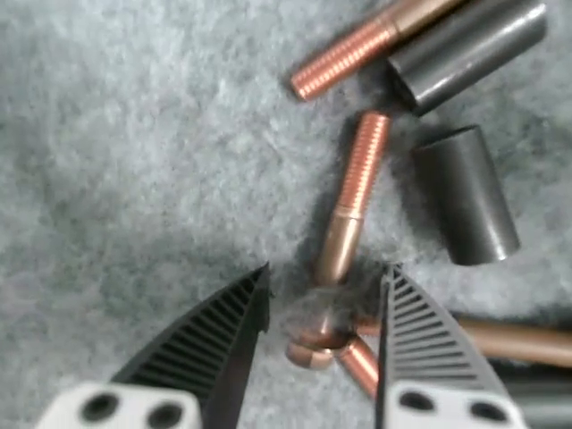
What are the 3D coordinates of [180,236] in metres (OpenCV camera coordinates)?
(-0.033, 0.007, 0.127)

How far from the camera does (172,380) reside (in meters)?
0.09

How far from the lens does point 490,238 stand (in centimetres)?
10.3

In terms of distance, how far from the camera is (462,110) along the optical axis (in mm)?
109

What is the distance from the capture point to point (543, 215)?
0.367 ft

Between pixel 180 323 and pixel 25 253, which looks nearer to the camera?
pixel 180 323

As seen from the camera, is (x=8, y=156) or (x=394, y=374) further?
(x=8, y=156)

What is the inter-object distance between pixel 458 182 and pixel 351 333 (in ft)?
0.18

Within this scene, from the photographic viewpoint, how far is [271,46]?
4.40 inches

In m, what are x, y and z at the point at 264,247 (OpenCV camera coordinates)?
(-0.006, 0.010, 0.124)

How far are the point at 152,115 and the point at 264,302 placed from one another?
0.213 ft

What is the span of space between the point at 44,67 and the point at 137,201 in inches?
1.88

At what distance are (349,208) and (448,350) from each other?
0.143 ft

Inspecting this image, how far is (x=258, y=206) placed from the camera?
4.79 inches

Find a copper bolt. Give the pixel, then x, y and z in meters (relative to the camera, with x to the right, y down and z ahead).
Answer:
[343,224], at (0.016, 0.003, 0.113)

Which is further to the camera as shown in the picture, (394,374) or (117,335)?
(117,335)

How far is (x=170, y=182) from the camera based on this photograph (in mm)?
123

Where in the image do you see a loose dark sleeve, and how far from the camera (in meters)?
(464, 197), 0.102 meters

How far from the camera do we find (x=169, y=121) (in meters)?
0.12
